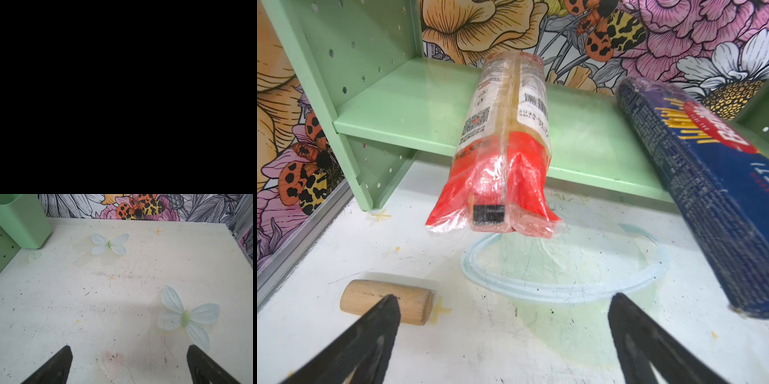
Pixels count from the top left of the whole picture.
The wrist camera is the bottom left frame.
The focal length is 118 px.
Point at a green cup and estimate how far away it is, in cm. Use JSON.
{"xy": [17, 216], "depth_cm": 23.3}
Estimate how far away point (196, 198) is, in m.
0.34
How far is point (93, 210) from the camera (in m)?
0.39
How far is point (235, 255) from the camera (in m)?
0.29
